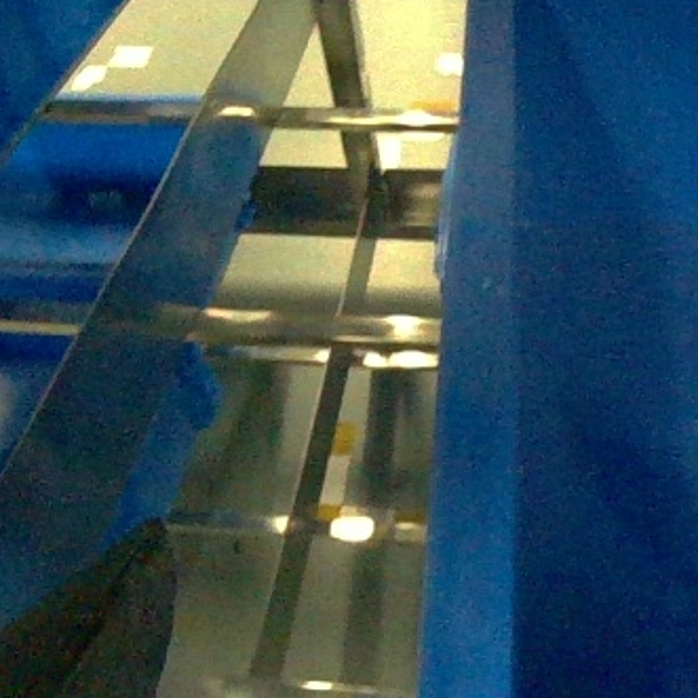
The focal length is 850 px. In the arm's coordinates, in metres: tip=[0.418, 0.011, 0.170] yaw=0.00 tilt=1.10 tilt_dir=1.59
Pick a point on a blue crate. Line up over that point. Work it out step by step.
Blue crate: at (646, 367)
Going straight down, the gripper lands at: (516, 683)
Offset right in the picture ≈ 0.072 m
Offset up in the picture ≈ 0.190 m
Picture right, in the arm's axes = (cos(yaw), sin(yaw)) = (cos(0.00), sin(0.00)) = (1.000, 0.000)
Picture up, in the arm's axes = (-sin(yaw), cos(yaw)) = (0.000, 1.000)
Move = offset right × picture right + offset up × picture up = 0.072 × (1.000, 0.000) + 0.190 × (0.000, 1.000) = (0.072, 0.190) m
Goal = tip + move = (0.418, 0.011) + (0.072, 0.190) = (0.490, 0.201) m
Distance to move = √(0.072² + 0.190²) = 0.203 m
Already lined up (within 0.02 m)? 0.203 ≥ 0.02, so no
